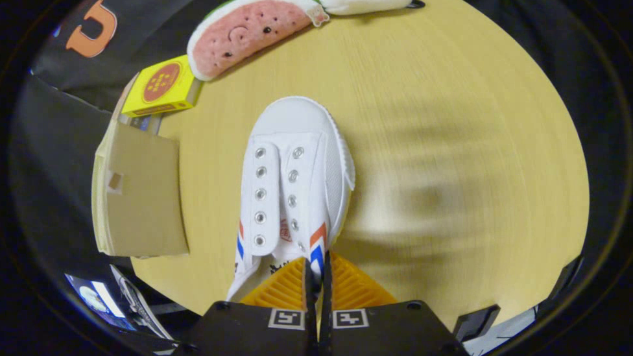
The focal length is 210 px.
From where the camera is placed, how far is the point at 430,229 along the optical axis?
163 millimetres

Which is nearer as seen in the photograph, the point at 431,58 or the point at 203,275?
the point at 431,58

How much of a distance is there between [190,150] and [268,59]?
23.0 centimetres

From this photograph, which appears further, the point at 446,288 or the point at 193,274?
the point at 193,274

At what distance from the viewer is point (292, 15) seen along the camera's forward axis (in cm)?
23.0

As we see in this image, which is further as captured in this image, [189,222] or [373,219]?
[189,222]

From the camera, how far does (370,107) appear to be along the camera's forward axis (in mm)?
208

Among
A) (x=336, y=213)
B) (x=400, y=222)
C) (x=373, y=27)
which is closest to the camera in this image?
(x=336, y=213)

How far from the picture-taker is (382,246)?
0.584ft

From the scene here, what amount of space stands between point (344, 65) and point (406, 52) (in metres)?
0.09

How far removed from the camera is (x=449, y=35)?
18.1 cm

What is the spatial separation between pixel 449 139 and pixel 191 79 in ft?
1.55

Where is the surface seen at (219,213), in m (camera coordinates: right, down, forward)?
(-0.133, 0.058, 0.263)

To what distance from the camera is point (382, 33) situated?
0.22 meters

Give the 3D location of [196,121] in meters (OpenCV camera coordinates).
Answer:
(-0.232, -0.120, 0.340)

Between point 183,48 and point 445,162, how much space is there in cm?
73.7

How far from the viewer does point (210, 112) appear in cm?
32.7

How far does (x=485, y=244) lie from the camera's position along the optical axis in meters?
0.14

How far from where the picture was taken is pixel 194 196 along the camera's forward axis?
295mm

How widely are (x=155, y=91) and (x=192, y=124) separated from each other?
18.1cm

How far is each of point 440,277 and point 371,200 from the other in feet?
0.37

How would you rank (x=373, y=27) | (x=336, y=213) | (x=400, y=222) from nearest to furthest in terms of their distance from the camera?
(x=336, y=213) → (x=400, y=222) → (x=373, y=27)

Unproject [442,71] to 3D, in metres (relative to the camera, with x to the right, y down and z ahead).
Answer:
(0.148, -0.141, 0.180)
